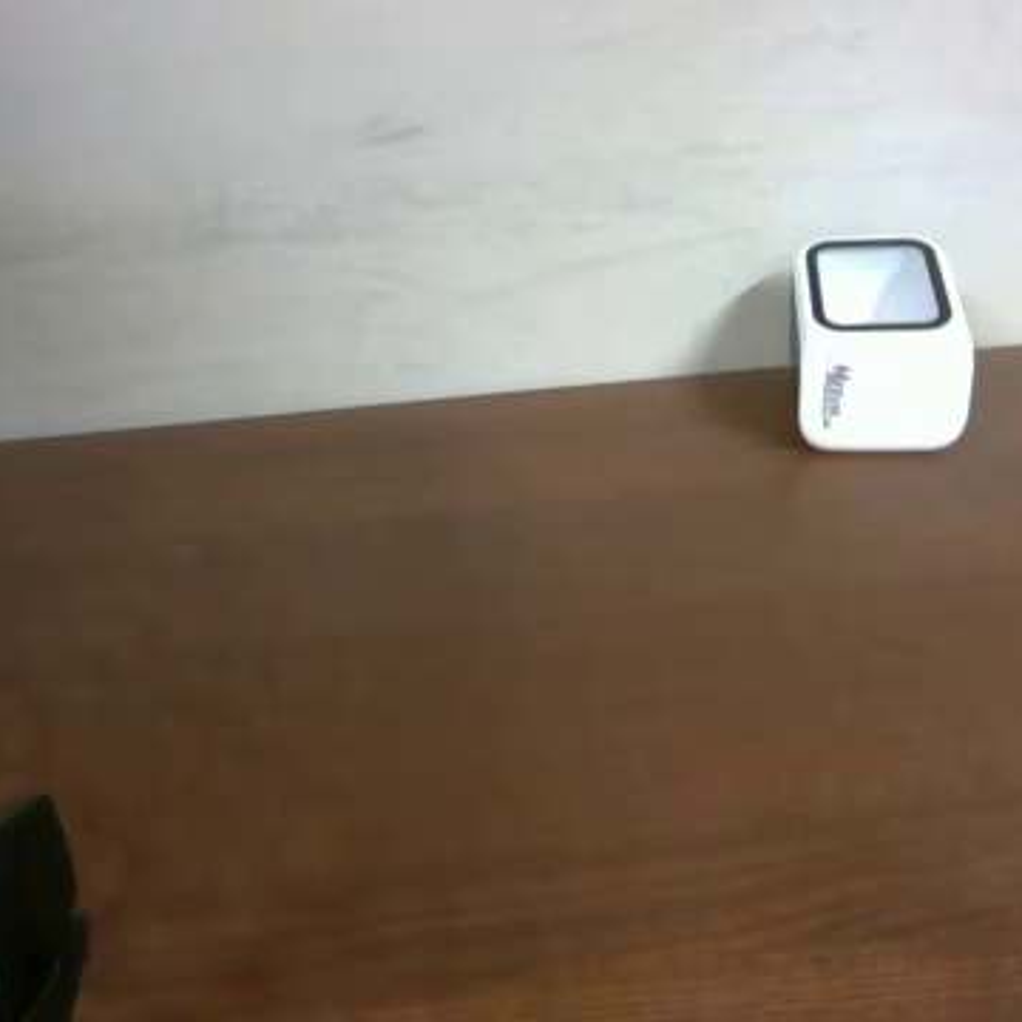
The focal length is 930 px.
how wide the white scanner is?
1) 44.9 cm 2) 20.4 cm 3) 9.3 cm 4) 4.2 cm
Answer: 3
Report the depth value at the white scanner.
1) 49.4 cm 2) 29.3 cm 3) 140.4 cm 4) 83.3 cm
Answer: 1
